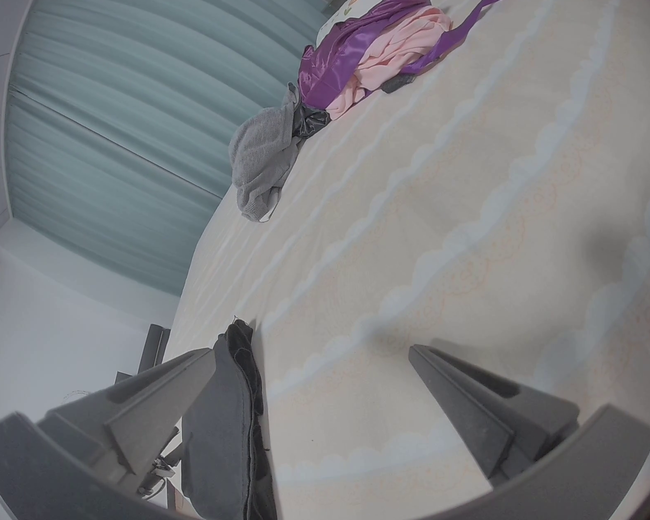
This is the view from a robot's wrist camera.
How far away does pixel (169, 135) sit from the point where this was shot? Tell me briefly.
111.5 centimetres.
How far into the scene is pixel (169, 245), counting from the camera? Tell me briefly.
Pixel (169, 245) sits about 178.8 centimetres away.
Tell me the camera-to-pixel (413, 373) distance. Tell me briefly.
10.3 centimetres.
